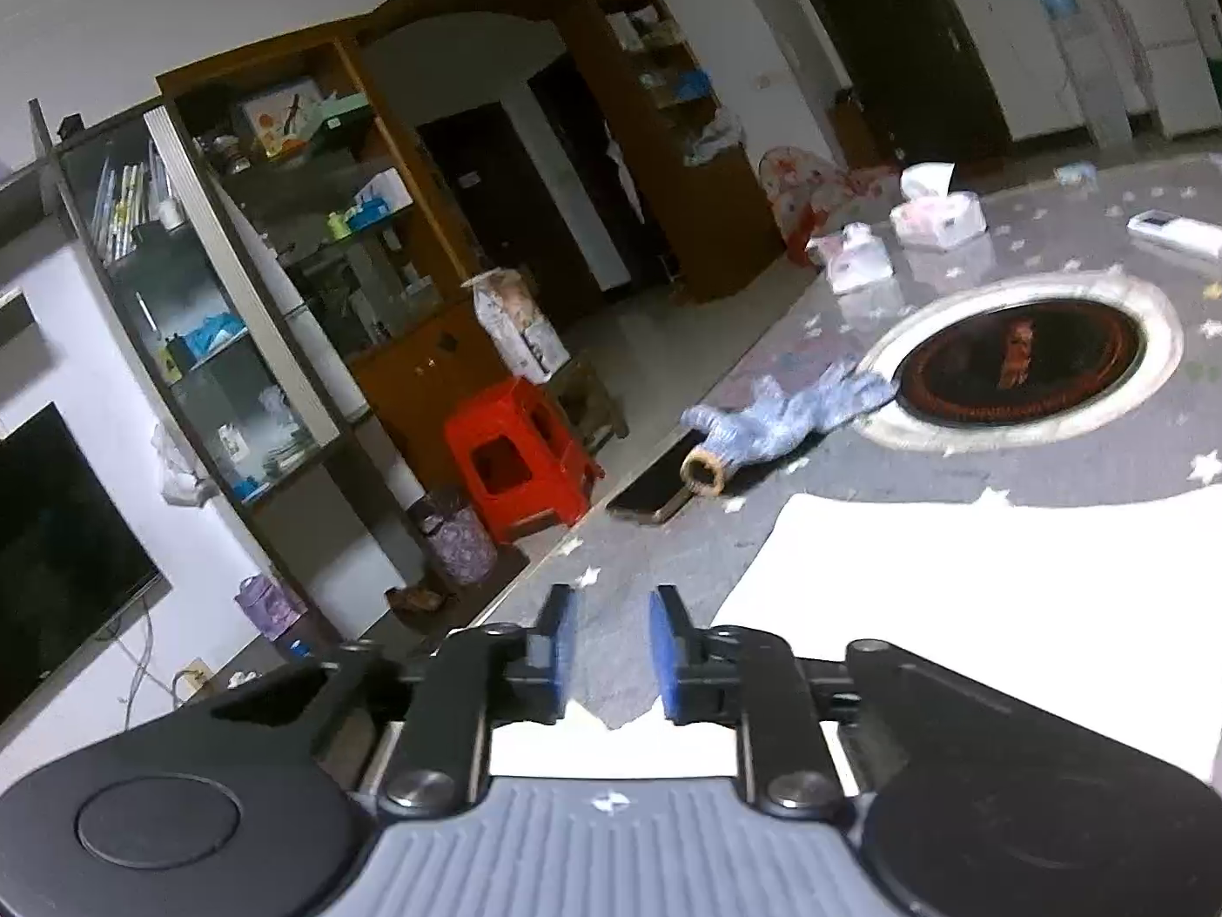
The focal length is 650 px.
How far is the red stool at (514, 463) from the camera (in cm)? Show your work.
True size ≈ 42.0 cm
Opposite edges: (466, 489), (573, 433)
Apparent size = √((573 − 466)² + (489 − 433)²) = 121 px
Distance = focal length × true size / apparent size = 650 × 42.0 / 121 = 225.6 cm
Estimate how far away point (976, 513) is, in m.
0.327
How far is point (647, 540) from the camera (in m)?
0.498
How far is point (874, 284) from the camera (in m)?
0.762
